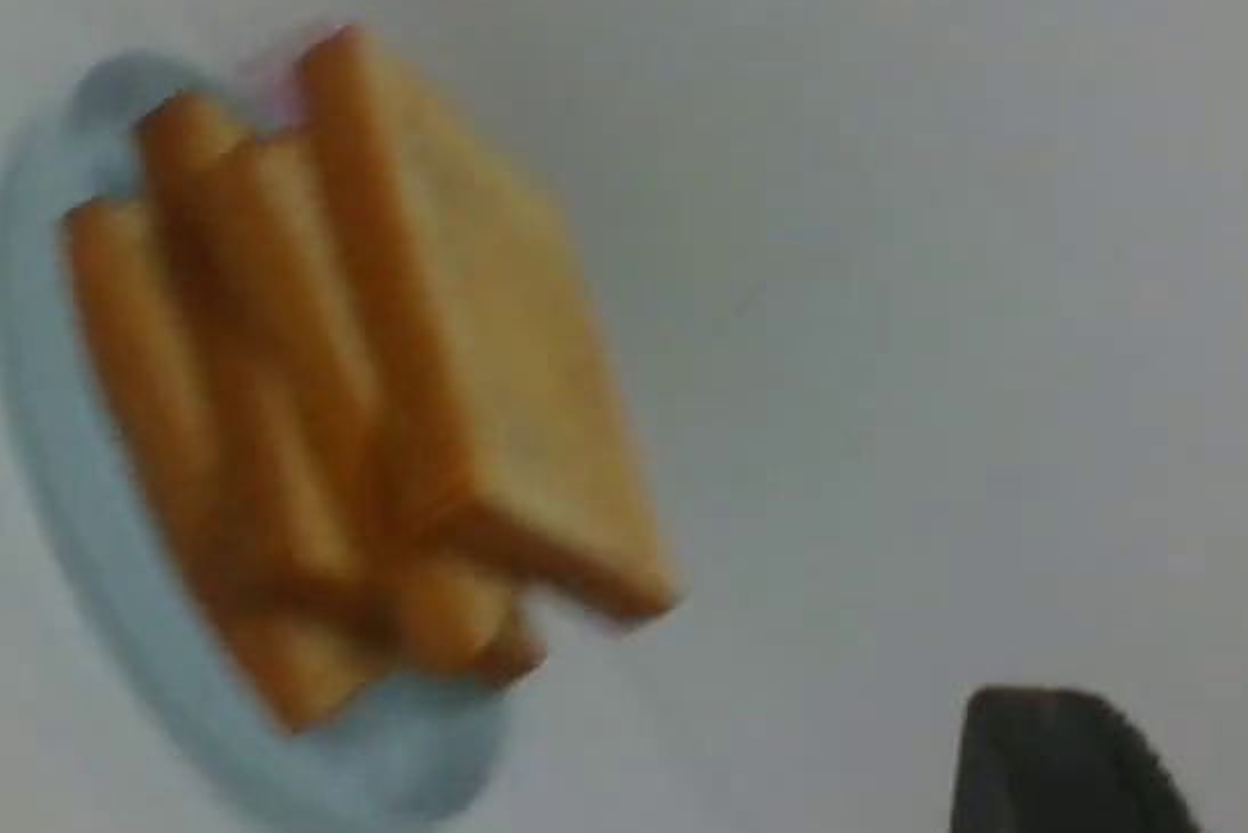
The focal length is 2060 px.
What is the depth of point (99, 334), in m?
0.440
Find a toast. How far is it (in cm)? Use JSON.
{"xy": [509, 455], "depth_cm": 42.8}
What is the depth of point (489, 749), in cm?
51.4
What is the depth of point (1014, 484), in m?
0.640
